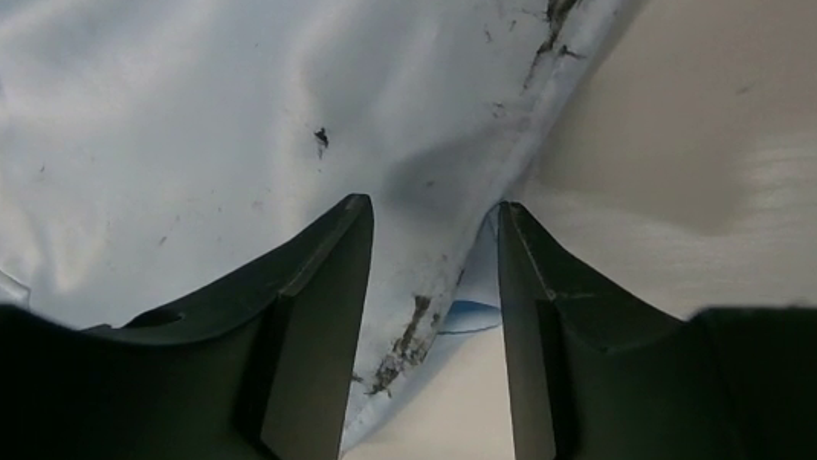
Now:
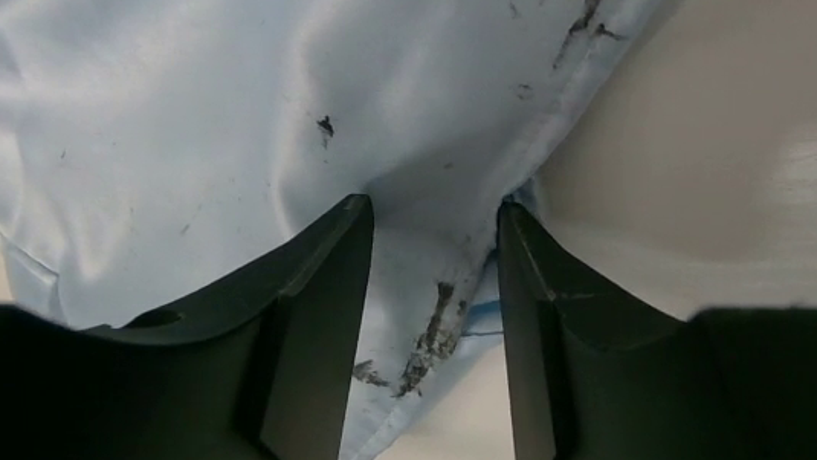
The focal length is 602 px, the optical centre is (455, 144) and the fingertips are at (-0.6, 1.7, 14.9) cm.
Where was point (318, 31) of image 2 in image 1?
[316, 51]
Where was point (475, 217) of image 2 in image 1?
[452, 235]
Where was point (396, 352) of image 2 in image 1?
[373, 349]
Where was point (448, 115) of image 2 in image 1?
[433, 127]
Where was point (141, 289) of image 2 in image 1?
[115, 300]
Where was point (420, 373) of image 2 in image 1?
[392, 375]
